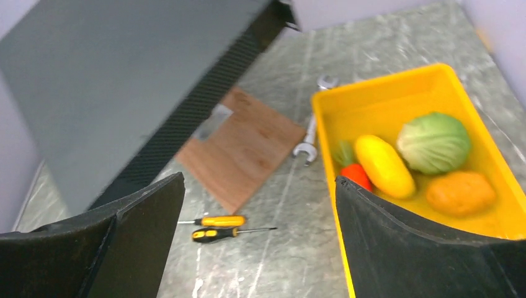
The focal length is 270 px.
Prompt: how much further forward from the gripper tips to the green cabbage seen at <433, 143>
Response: 17.7 centimeters ahead.

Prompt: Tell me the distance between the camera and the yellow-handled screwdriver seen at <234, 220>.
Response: The depth is 49.1 centimeters.

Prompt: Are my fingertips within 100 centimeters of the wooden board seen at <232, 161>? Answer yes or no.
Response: Yes.

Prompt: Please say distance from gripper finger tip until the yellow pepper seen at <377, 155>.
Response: approx 33.8 centimeters

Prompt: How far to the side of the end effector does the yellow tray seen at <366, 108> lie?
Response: 20.0 centimeters to the right to line up with the yellow tray seen at <366, 108>.

